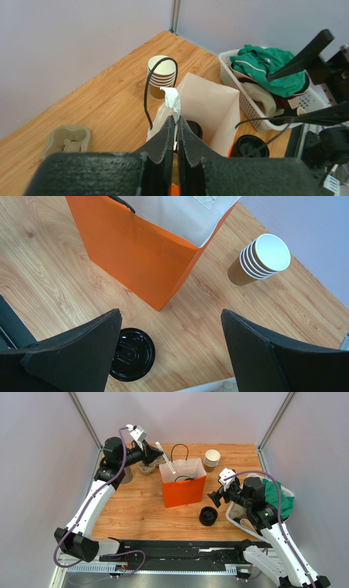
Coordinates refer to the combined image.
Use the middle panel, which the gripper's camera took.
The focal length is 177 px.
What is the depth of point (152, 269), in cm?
26.3
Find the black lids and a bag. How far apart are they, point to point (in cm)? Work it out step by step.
Black lids: pixel (131, 353), depth ≈ 31.9 cm
Bag: pixel (139, 257), depth ≈ 25.3 cm
Difference in the image plane ≈ 16.3 cm
Depth difference = 31.9 − 25.3 = 6.6 cm
Straight-line distance = √(difference in the image plane² + depth difference²) = √(16.3² + 6.6²) = 17.6 cm
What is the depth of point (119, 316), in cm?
14.7
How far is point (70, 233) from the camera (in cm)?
43.5
